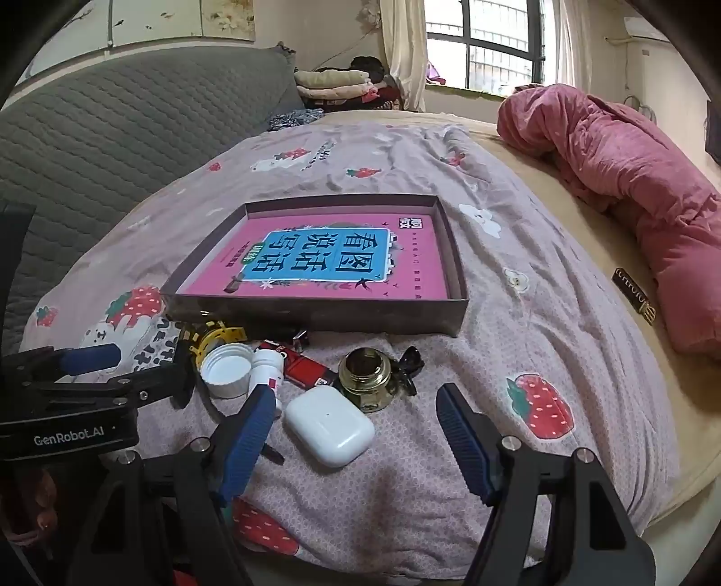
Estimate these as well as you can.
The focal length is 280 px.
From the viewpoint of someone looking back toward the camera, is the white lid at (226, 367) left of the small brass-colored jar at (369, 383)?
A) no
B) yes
A
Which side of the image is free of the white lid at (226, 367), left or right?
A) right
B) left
A
